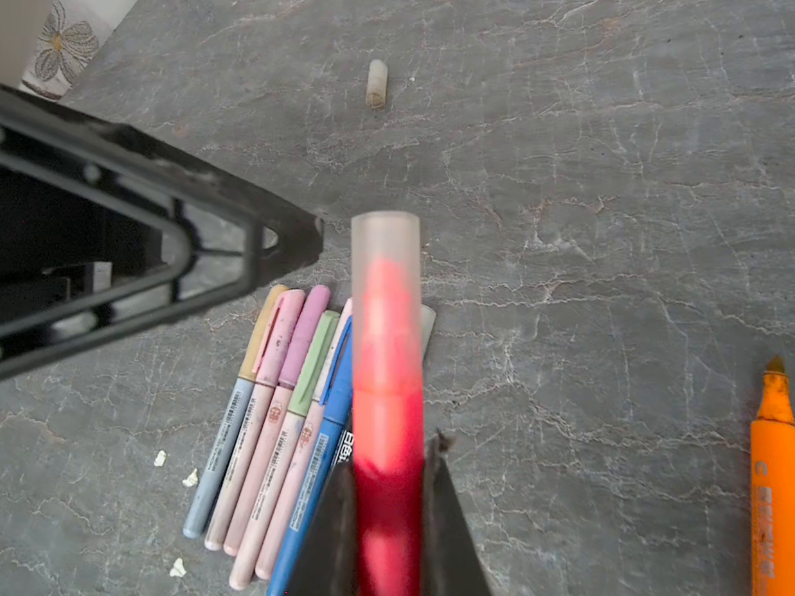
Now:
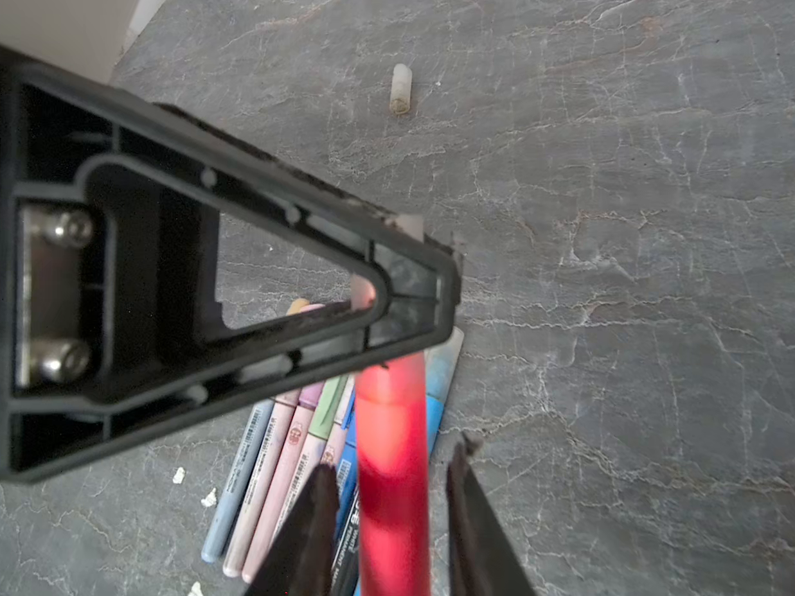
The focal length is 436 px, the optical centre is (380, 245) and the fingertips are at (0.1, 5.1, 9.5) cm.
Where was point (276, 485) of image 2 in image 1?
[256, 462]
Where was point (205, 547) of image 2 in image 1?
[187, 524]
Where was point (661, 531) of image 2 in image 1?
[612, 485]
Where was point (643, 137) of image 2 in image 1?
[601, 128]
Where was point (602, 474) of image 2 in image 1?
[561, 436]
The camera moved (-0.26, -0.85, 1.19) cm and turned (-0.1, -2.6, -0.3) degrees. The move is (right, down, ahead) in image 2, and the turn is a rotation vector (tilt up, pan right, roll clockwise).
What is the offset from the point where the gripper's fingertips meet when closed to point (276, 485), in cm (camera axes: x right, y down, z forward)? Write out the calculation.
Same point in image 1: (256, 462)
Lens distortion: small
Without the rotation = (256, 462) rotated by (0.1, 2.6, 0.3) degrees = (276, 458)
Shift in y = 458 − 485 = -27 px
Pixels from centre = 458 − 245 = 213 px
Depth = (focal length × move down − pixels from centre × move ahead) ÷ shift = (436 × (-0.85) − 213 × 1.19) ÷ (-27) = (-370.6 − 253.47) ÷ (-27) = -624.07 ÷ (-27) = 23.1 cm
Right of the camera ≈ -5.6 cm
Down from the camera ≈ 12.0 cm
From the fingertips = (right, down, depth) − fingertips = (-5.6, 12.0, 23.1) − (0.1, 5.1, 9.5) = (-5.7, 6.9, 13.6) cm
Between the fingers? no
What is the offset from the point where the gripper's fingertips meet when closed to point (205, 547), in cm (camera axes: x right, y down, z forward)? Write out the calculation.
Same point in image 1: (187, 524)
Lens distortion: small
Without the rotation = (187, 524) rotated by (0.1, 2.6, 0.3) degrees = (209, 517)
Shift in y = 517 − 547 = -30 px
Pixels from centre = 517 − 245 = 272 px
Depth = (focal length × move down − pixels from centre × move ahead) ÷ shift = (436 × (-0.85) − 272 × 1.19) ÷ (-30) = (-370.6 − 323.68) ÷ (-30) = -694.28 ÷ (-30) = 23.1 cm
Right of the camera ≈ -9.4 cm
Down from the camera ≈ 15.0 cm
From the fingertips = (right, down, depth) − fingertips = (-9.4, 15.0, 23.1) − (0.1, 5.1, 9.5) = (-9.5, 9.9, 13.6) cm
Between the fingers? no
